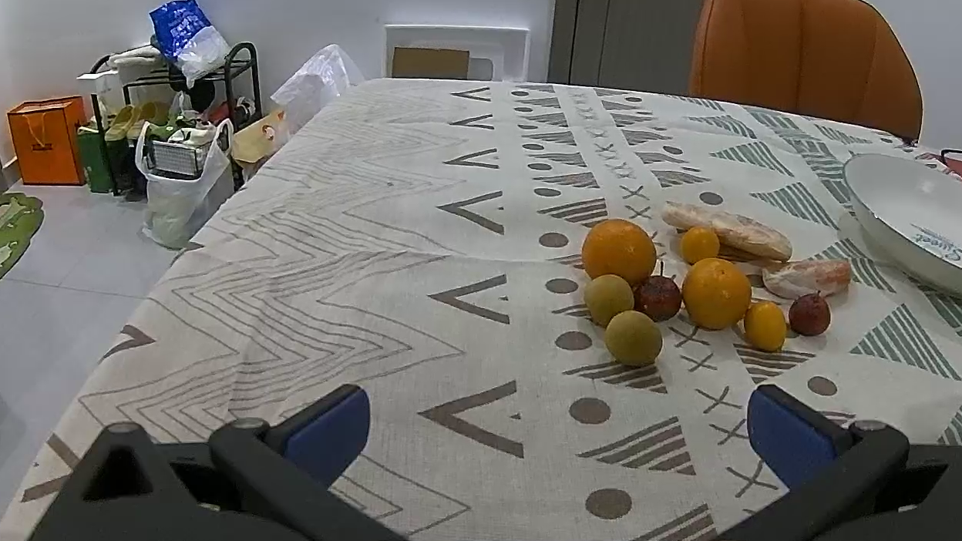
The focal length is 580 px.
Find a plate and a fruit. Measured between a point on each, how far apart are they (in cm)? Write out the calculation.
Plate: pixel (953, 237), depth ≈ 42.5 cm
Fruit: pixel (714, 290), depth ≈ 29.1 cm
Gap in the image plane ≈ 27.2 cm
Depth gap = 42.5 − 29.1 = 13.4 cm
Distance = √(gap in the image plane² + depth gap²) = √(27.2² + 13.4²) = 30.3 cm
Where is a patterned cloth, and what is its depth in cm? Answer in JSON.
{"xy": [401, 255], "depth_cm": 32.5}
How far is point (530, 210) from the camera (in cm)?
37.8
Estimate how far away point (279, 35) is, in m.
1.625
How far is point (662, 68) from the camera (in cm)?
179.1
